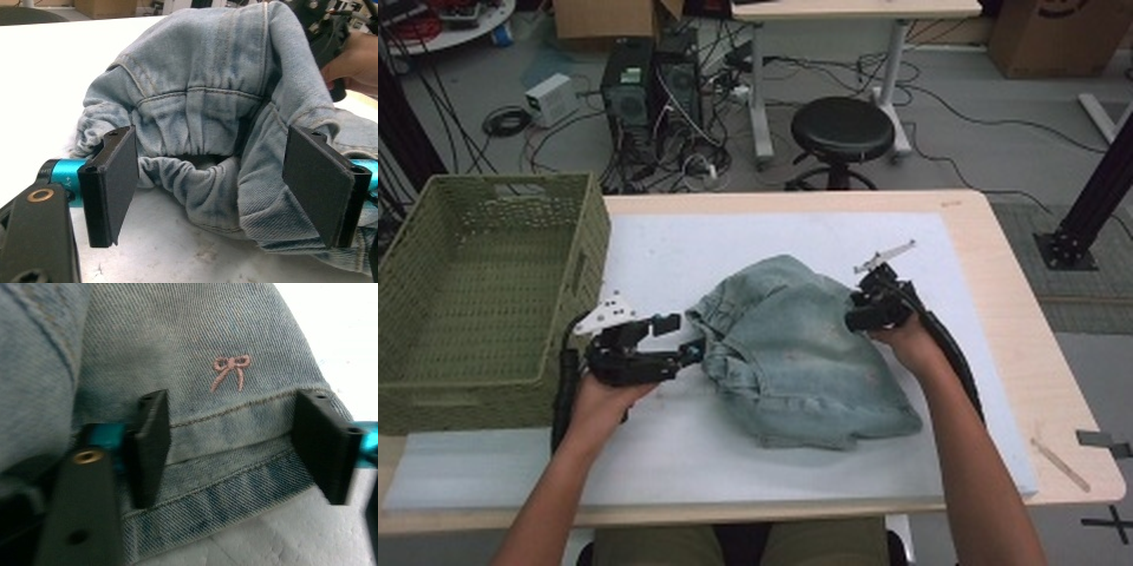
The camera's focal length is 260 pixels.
Comparing point (339, 319) with point (149, 463), the nearer to the camera is point (149, 463).
The small pink embroidered bow at (231, 362) appears at a camera distance of four inches.
The distance between the lens and point (264, 461) is four inches.
